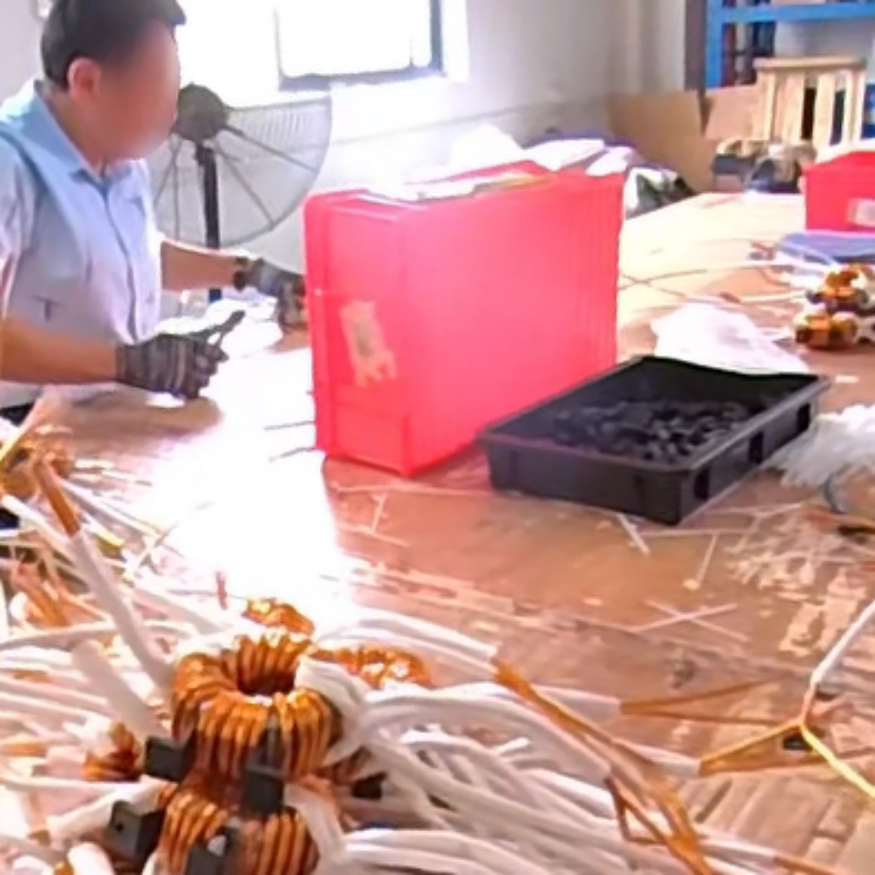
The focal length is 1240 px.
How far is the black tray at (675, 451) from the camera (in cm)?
137.7
